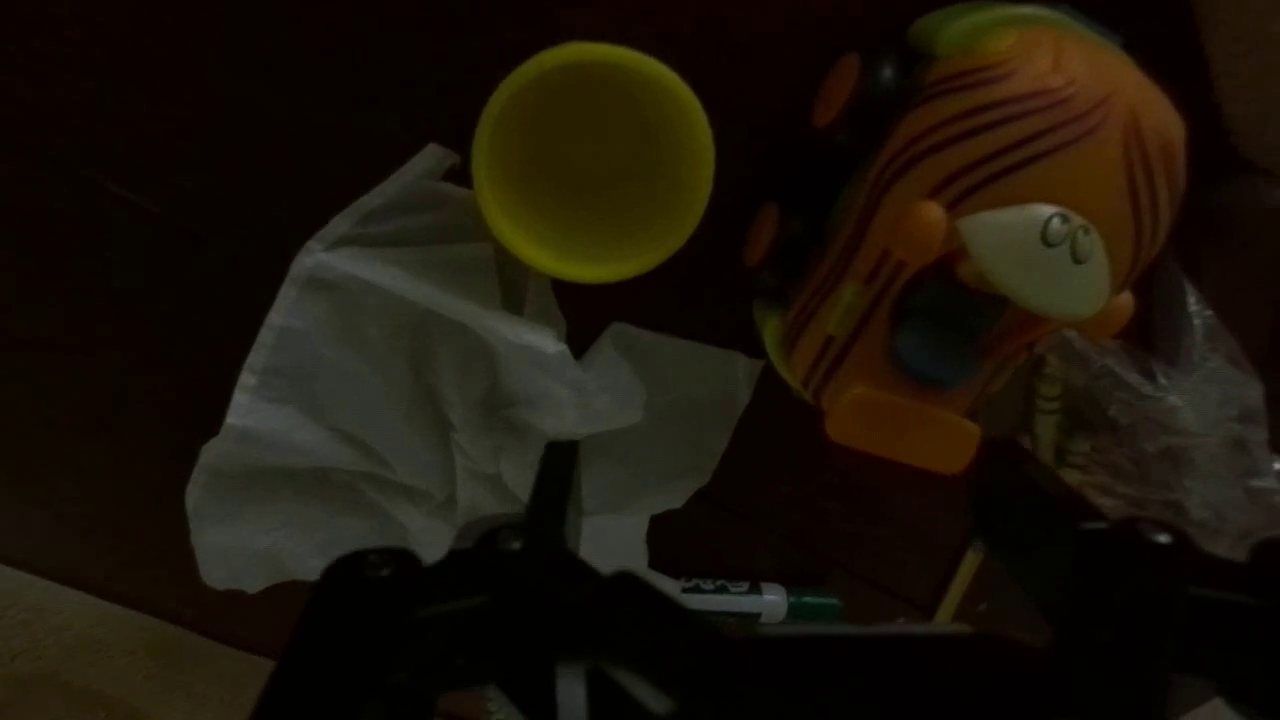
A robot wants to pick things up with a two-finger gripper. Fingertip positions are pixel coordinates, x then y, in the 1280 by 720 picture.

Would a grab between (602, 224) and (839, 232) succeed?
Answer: No

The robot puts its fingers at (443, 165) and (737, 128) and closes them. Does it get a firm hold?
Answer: Yes

